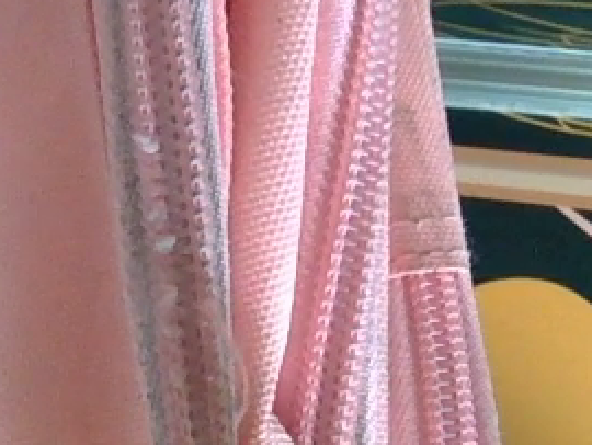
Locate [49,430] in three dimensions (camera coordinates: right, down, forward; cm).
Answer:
(-3.1, 2.7, 10.7)

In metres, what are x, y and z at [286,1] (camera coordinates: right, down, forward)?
(-0.001, -0.027, 0.109)

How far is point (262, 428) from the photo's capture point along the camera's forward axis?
0.093 meters

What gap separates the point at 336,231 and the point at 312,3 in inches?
1.12

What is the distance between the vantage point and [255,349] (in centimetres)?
9.6

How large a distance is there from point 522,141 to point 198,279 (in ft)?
2.354

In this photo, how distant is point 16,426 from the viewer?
0.108 metres

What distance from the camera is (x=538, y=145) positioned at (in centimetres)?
75.7

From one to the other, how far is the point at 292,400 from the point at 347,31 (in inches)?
1.85

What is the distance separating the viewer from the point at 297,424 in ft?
0.330

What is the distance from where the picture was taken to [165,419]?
72mm

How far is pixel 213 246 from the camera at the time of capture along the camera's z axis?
0.073m

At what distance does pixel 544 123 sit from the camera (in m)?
0.762

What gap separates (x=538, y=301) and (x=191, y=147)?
68.5 centimetres

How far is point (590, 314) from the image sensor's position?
71.8 cm

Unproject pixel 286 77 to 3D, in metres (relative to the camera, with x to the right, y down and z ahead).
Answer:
(-0.001, -0.017, 0.105)
